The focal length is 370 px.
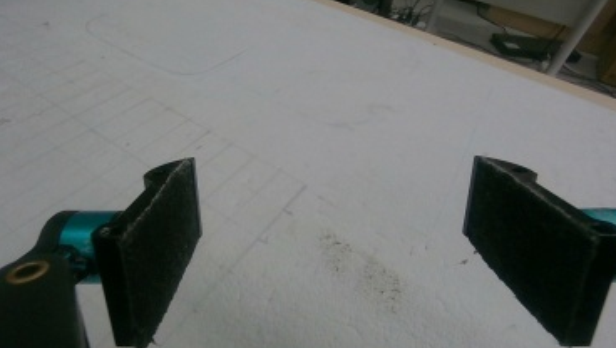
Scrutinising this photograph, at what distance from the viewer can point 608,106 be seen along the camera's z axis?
0.381 meters

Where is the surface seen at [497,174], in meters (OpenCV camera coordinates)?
(0.047, 0.000, 0.092)

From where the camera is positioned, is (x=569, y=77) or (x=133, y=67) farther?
(x=569, y=77)

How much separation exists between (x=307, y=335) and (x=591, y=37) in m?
2.575

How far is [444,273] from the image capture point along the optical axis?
0.194 metres

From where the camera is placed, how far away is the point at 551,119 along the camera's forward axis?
316mm

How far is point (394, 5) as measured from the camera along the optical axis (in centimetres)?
222.3

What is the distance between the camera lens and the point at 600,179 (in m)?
0.268

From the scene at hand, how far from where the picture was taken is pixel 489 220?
0.095 meters

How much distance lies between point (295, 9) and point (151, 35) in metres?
0.167

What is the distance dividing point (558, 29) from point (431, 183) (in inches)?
93.66

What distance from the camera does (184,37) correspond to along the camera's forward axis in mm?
334

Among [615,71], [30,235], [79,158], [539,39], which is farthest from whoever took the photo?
[539,39]

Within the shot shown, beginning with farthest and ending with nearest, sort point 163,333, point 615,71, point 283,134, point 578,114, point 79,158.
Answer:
point 615,71 → point 578,114 → point 283,134 → point 79,158 → point 163,333

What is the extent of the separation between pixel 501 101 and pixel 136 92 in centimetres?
30.6

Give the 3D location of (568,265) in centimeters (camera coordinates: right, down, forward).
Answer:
(4.8, 1.7, 6.9)

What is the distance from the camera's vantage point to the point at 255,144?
242mm

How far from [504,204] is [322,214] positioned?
0.419 ft

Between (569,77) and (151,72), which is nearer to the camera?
(151,72)

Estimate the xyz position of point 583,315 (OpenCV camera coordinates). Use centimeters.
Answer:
(5.1, 2.6, 6.9)

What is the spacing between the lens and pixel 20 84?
253mm

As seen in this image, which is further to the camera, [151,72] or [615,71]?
[615,71]

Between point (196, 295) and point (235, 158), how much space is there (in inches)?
3.65
